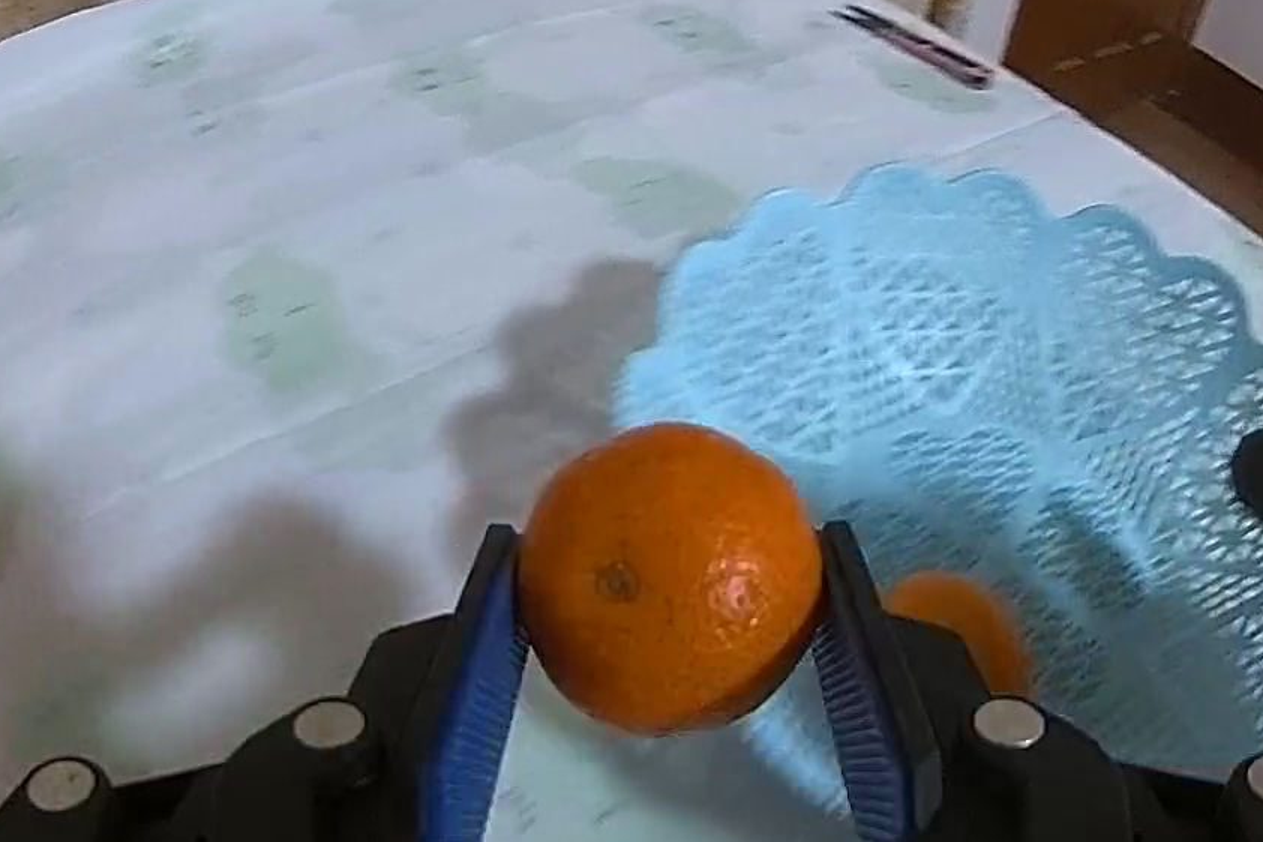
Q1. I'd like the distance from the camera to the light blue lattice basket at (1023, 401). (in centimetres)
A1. 28.0 centimeters from the camera.

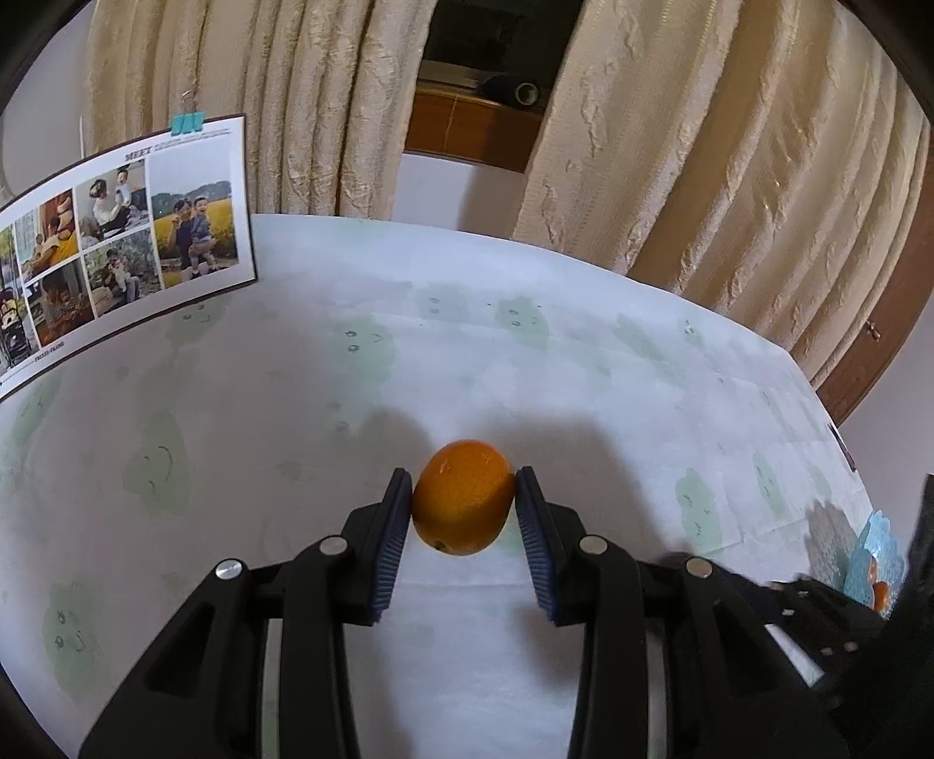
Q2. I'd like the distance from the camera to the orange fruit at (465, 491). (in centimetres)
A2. 11.1 centimeters from the camera.

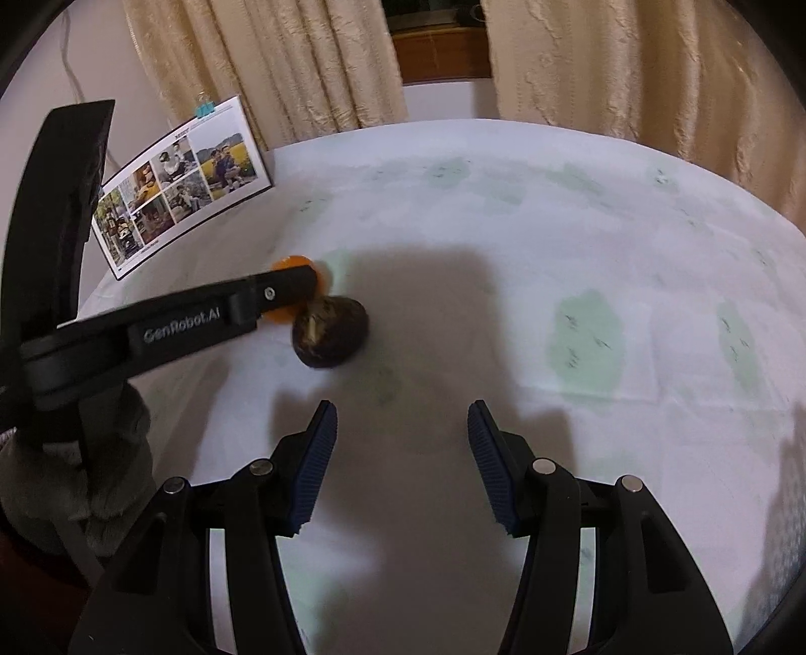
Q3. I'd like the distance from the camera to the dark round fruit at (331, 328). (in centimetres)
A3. 14.4 centimeters from the camera.

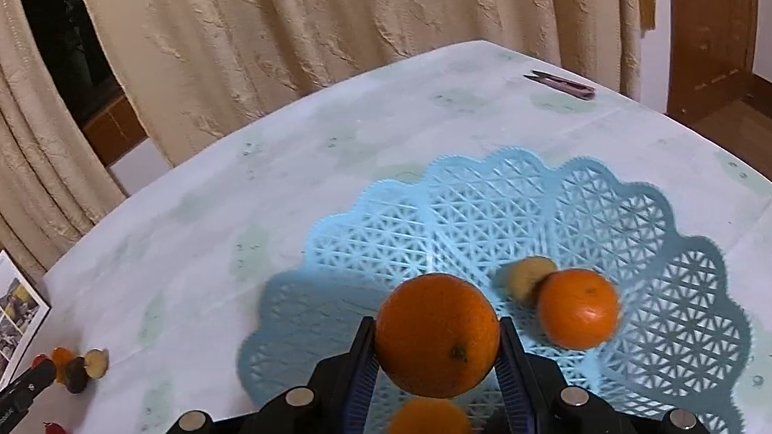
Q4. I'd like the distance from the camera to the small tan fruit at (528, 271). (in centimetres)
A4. 17.8 centimeters from the camera.

